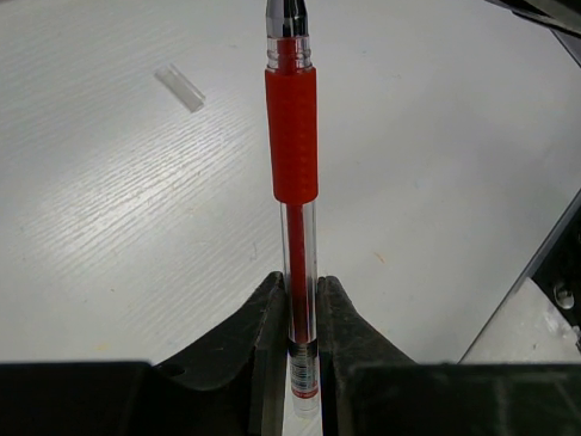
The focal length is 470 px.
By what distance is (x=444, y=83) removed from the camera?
0.514 meters

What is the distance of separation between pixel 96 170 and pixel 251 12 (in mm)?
214

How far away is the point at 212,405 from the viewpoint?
0.166 ft

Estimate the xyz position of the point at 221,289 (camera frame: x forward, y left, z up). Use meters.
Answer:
(0.355, 0.052, -0.054)

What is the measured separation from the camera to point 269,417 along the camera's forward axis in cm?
9.3

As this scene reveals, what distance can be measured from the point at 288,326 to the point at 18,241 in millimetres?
257

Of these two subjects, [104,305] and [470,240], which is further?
[470,240]

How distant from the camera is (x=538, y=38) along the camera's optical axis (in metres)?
0.610

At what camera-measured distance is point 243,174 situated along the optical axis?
392 mm

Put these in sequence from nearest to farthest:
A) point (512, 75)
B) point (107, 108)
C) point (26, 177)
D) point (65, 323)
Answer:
point (65, 323), point (26, 177), point (107, 108), point (512, 75)

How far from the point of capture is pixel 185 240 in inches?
14.09

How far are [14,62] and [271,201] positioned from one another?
214 millimetres

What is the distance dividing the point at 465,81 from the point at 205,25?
0.968 ft

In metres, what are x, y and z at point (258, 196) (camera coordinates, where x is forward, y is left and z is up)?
(0.391, 0.026, 0.018)

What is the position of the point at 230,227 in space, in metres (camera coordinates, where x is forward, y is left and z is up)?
(0.374, 0.047, -0.008)

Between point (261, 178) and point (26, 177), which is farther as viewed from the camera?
point (261, 178)

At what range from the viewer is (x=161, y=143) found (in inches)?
14.79

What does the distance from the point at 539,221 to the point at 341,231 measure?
252mm

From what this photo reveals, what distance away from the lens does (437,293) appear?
16.68 inches

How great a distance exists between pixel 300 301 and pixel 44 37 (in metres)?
0.349

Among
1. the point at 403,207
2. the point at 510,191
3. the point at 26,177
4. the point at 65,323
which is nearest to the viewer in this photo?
the point at 65,323

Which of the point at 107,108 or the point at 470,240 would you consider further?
the point at 470,240

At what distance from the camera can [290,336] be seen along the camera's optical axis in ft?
0.435
